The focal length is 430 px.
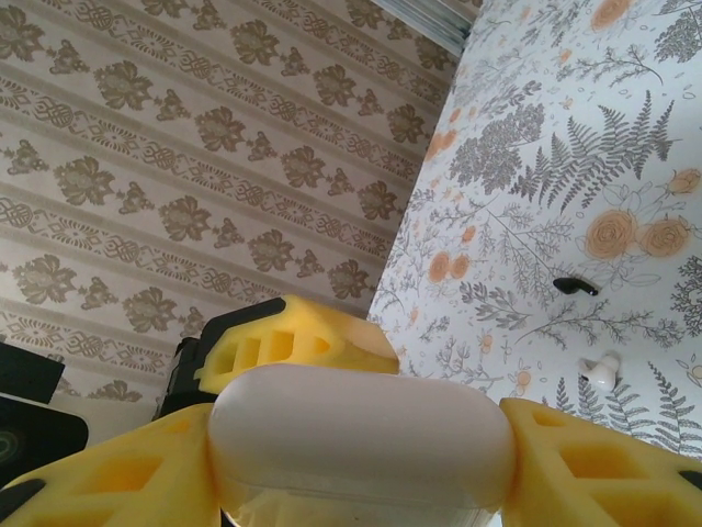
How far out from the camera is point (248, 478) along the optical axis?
7.2 centimetres

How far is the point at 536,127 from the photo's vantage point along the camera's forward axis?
44.1cm

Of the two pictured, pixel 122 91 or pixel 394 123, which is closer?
pixel 122 91

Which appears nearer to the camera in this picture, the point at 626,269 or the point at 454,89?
the point at 626,269

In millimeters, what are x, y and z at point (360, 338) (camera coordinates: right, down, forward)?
(2, 20, 112)

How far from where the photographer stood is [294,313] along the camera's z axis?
125 millimetres

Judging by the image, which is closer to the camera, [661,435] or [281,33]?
[661,435]

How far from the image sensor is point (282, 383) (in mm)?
76

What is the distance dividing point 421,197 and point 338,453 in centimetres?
57.4

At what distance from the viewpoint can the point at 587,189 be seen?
13.95 inches

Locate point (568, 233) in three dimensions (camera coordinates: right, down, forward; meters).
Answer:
(0.179, -0.025, 0.356)

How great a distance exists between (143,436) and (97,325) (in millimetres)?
607

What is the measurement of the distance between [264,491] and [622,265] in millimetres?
311

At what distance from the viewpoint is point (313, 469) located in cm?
7.1

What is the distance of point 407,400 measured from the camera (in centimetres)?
7.5

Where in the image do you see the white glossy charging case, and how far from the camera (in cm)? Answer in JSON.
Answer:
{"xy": [362, 429], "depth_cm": 7.2}

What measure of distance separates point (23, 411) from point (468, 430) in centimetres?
11.8

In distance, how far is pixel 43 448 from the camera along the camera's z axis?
0.379 feet
